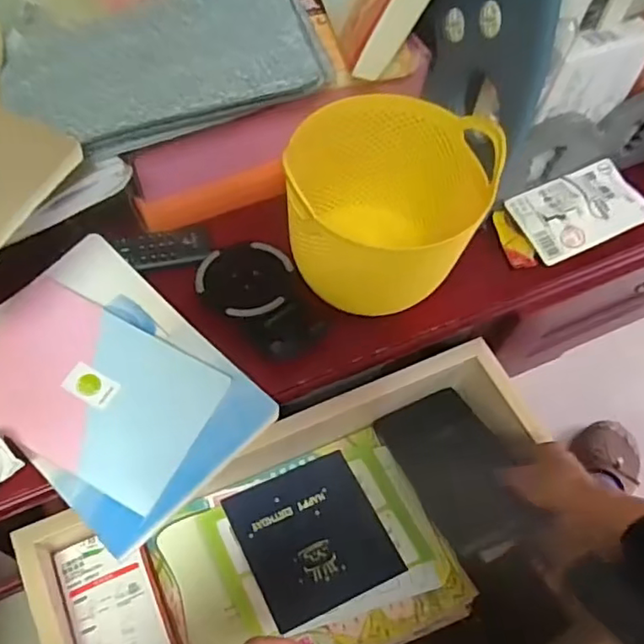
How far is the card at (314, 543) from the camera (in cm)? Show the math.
Opposite edges: (280, 474), (345, 603)
Physical span ≈ 15.4 cm
Span in pixels = √((345 - 280)² + (603 - 474)²) = 144 px
Focal length ≈ 600 px
Distance from the camera = focal length · physical span / span in pixels = 600 · 15.4 / 144 = 64.2 cm
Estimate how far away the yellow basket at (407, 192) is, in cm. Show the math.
Opposite edges: (282, 164), (505, 164)
Physical span ≈ 20.5 cm
Span in pixels = 505 - 282 = 223 px
Distance from the camera = focal length · physical span / span in pixels = 600 · 20.5 / 223 = 55.2 cm
